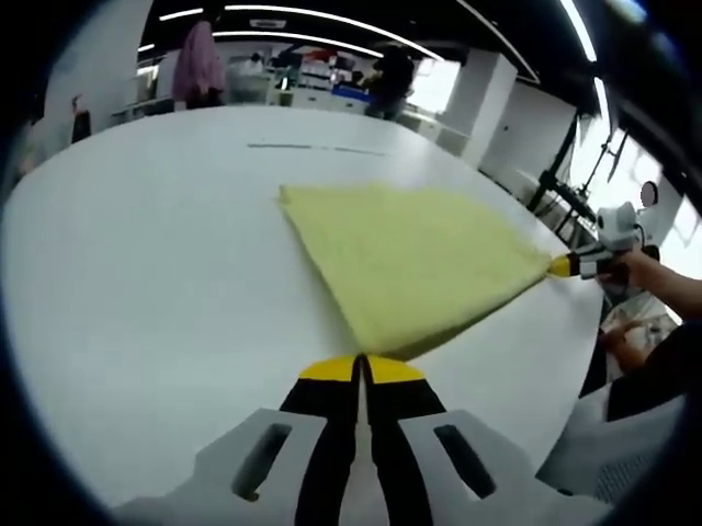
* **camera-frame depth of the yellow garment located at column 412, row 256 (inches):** 8.2
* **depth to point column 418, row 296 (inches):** 6.7
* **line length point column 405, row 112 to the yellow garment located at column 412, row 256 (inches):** 117.2
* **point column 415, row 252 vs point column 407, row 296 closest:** point column 407, row 296
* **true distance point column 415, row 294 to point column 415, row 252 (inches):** 2.1
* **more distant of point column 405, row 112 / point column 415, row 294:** point column 405, row 112
